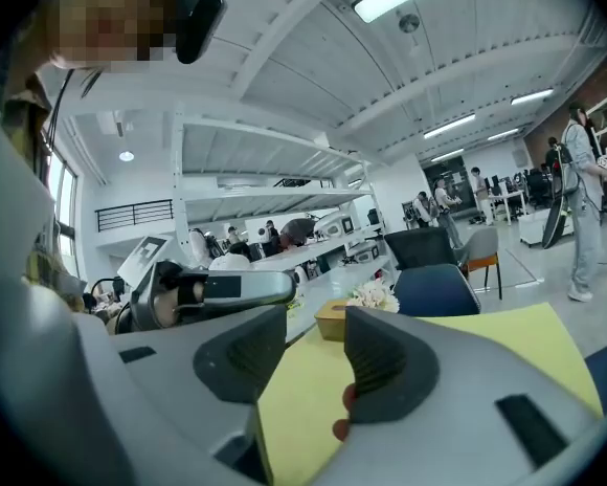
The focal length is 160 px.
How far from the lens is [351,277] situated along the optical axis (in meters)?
1.50

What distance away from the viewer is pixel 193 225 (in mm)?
1120

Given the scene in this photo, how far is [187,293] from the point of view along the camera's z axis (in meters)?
0.12

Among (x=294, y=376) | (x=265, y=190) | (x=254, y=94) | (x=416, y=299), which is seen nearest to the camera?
(x=294, y=376)

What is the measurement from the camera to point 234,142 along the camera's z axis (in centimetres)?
91.1

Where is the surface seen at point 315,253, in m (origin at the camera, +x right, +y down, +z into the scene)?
(0.079, 0.073, 1.037)

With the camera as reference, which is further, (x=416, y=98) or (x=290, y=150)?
(x=416, y=98)

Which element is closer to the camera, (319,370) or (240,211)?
(319,370)

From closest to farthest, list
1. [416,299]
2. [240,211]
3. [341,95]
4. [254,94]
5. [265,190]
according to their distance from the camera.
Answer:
[416,299] < [265,190] < [240,211] < [254,94] < [341,95]

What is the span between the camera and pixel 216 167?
1142mm

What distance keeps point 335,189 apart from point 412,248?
78.5 cm

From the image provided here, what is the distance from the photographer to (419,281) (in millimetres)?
663

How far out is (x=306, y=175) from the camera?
1.93m

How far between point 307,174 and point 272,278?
198.7cm

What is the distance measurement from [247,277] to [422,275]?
83.6 cm

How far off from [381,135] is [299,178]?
264.9 centimetres

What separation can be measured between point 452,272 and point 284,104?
2557 mm

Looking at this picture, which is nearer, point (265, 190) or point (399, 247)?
point (265, 190)

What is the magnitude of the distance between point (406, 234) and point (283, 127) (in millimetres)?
2046

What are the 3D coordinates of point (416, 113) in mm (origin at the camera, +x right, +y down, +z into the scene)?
(2230, -2562, 2108)

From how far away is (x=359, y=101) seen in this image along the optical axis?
1821mm

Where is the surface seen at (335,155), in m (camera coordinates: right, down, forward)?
(0.333, -0.928, 1.508)

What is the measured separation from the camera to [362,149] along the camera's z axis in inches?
126.99
